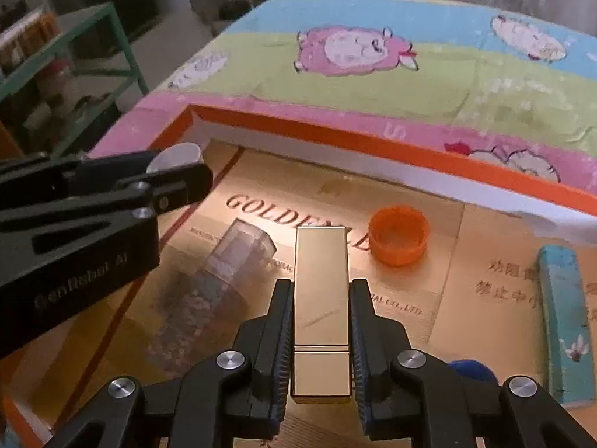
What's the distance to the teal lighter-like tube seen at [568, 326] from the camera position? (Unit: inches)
4.9 in
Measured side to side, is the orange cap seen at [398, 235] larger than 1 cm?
Yep
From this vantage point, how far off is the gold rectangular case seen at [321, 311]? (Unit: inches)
4.2 in
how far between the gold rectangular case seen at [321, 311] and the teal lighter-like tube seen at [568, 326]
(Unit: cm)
11.2 cm
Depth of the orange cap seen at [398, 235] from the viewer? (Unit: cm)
17.8 cm
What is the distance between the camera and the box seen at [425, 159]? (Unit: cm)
18.2 cm
